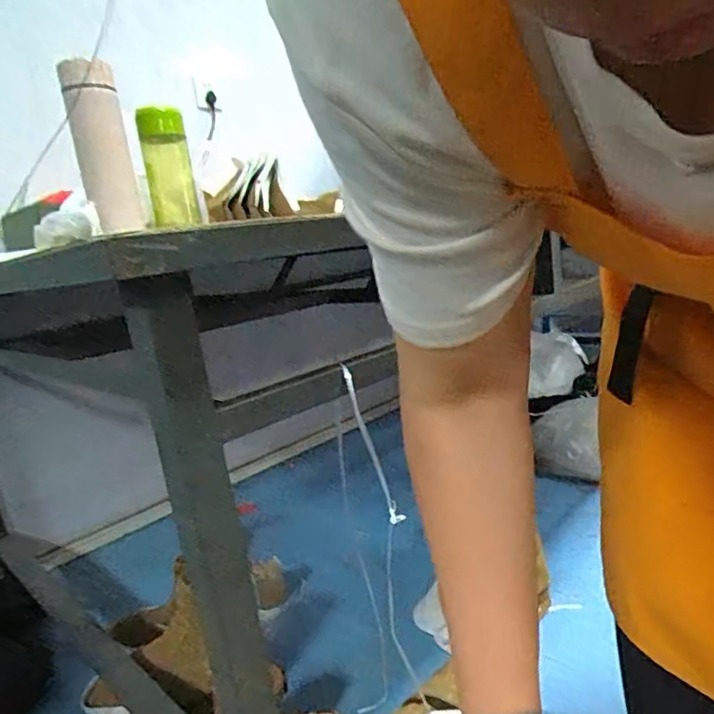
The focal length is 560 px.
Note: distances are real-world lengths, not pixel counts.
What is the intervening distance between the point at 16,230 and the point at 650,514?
4.796 ft

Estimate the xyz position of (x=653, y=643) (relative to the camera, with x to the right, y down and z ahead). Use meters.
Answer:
(0.257, 0.249, 0.472)

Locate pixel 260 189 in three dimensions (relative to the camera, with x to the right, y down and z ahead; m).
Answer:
(-0.231, -0.399, 1.345)

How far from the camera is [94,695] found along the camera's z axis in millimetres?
880

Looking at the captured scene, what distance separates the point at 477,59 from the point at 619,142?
0.060 m

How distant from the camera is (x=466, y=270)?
0.916 feet

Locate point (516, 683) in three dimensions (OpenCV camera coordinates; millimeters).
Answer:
(91, 187, 311)

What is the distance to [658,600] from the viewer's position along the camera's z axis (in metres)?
0.455

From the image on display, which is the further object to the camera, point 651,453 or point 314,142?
point 314,142

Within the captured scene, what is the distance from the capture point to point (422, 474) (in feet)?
1.190

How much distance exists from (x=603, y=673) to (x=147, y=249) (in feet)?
2.371

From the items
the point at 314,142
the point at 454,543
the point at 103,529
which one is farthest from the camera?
the point at 314,142

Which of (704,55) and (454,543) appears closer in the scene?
(704,55)

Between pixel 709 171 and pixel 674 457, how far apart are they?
323 millimetres

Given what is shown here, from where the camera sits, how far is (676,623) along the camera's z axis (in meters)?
0.444

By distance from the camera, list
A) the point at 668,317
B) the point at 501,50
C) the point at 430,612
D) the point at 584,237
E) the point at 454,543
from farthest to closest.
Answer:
1. the point at 430,612
2. the point at 668,317
3. the point at 454,543
4. the point at 584,237
5. the point at 501,50

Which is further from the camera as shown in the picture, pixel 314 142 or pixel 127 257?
pixel 314 142

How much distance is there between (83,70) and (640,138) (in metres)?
0.741

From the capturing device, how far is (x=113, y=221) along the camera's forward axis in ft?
2.367

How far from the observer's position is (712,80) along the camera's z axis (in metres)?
0.150

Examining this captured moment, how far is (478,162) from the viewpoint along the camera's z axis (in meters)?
0.228

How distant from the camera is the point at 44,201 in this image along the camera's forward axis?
1.443m

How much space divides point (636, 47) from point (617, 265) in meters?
0.147
